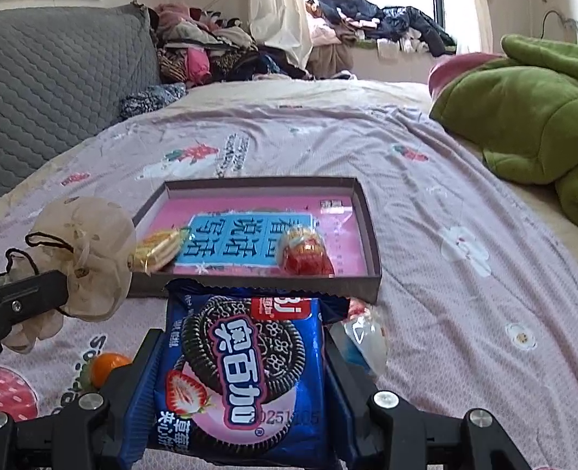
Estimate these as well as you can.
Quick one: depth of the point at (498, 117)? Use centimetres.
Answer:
60.0 centimetres
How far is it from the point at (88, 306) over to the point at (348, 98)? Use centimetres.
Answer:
120.9 centimetres
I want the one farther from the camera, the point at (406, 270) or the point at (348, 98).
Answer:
the point at (348, 98)
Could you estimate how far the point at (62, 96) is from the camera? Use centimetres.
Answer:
88.9 centimetres
